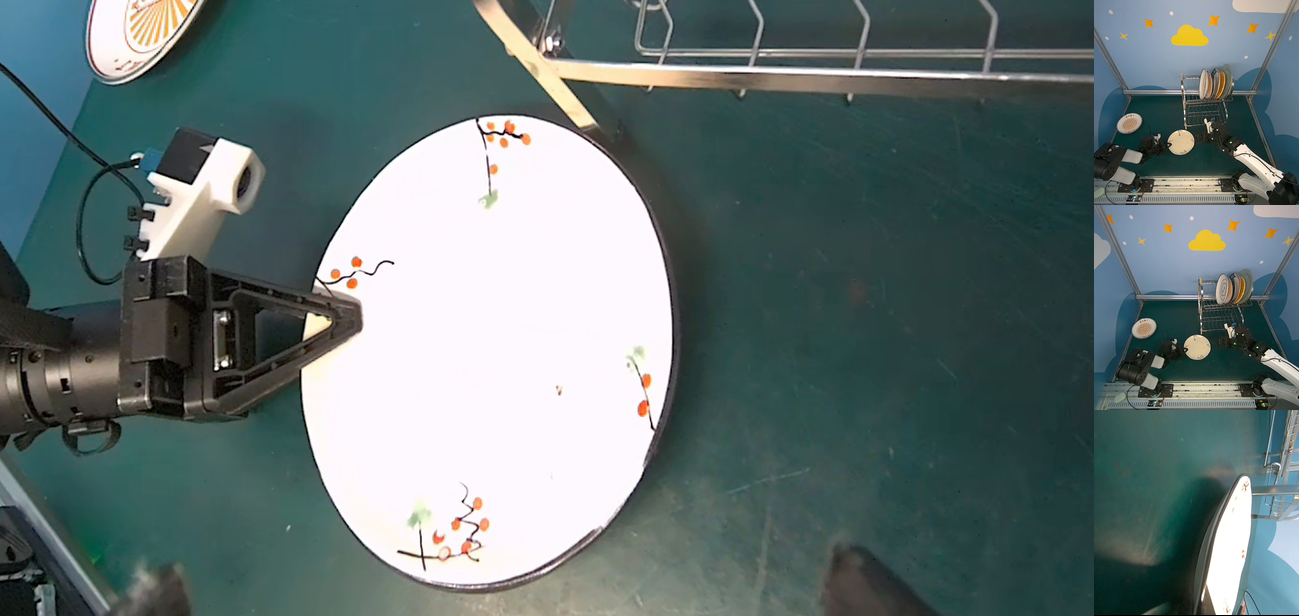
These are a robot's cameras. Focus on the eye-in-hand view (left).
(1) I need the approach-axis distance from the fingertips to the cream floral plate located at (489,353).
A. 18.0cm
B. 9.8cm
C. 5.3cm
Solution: A. 18.0cm
